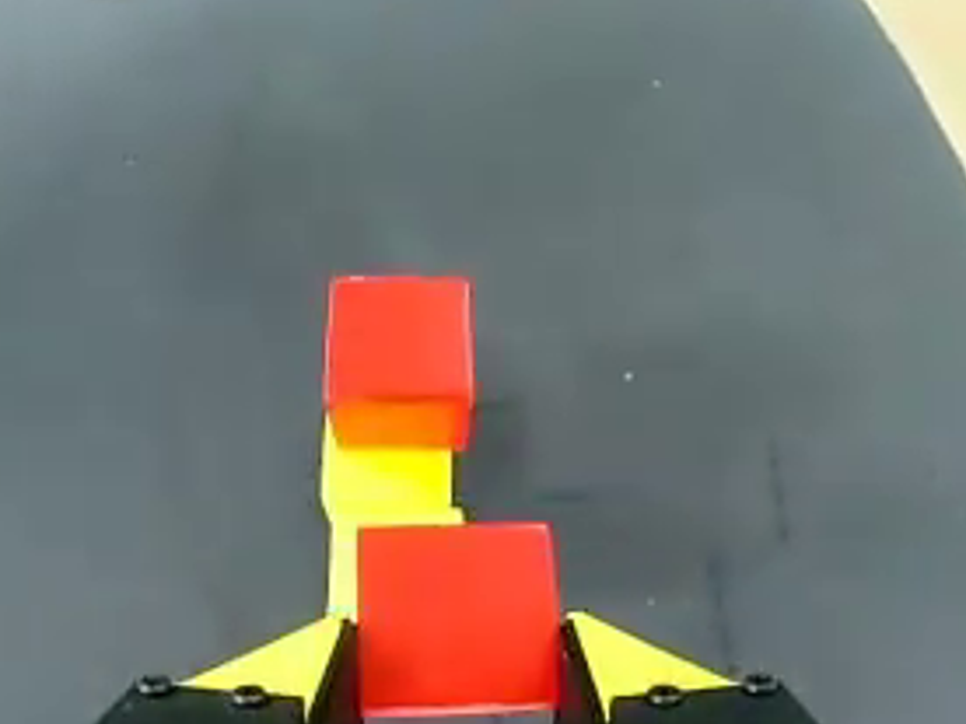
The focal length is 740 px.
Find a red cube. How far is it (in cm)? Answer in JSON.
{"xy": [456, 599], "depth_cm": 10.6}
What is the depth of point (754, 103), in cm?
37.0
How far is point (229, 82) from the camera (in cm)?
35.2
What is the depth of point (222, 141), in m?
0.332
